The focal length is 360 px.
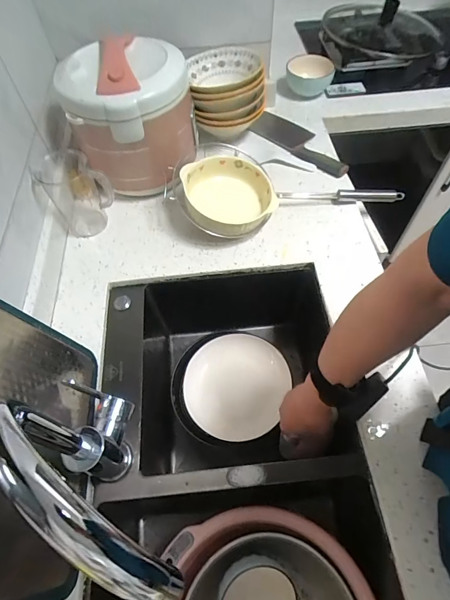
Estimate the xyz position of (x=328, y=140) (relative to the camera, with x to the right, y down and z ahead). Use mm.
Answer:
(235, -363, 819)

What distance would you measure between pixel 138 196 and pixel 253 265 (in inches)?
11.11

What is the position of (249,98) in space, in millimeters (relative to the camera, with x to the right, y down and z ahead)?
(48, -400, 714)

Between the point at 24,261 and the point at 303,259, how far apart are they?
1.633 feet

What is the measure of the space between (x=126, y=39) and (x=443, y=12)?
1.119 meters

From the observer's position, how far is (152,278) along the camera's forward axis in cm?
64.2

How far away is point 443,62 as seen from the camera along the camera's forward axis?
920 millimetres

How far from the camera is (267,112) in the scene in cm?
89.5

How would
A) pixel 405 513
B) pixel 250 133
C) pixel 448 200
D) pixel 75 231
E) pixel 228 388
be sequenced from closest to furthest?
pixel 405 513 < pixel 228 388 < pixel 75 231 < pixel 250 133 < pixel 448 200

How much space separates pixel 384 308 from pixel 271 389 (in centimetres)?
33.9

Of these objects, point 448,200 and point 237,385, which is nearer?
point 237,385

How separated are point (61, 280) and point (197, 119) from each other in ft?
1.456

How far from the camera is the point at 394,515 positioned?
439 mm

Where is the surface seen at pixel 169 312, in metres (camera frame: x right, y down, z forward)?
(-0.118, 0.028, 0.764)

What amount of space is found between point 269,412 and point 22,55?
34.89 inches

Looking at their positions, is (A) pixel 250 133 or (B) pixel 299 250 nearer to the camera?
(B) pixel 299 250

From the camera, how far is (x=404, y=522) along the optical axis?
1.426 ft

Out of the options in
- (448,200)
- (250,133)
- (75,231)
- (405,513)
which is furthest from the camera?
(448,200)

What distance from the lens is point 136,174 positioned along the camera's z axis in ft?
2.262

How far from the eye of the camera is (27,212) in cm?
62.2

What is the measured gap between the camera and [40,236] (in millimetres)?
635

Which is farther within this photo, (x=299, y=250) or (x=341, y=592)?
(x=299, y=250)

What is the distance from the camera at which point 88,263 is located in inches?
26.13
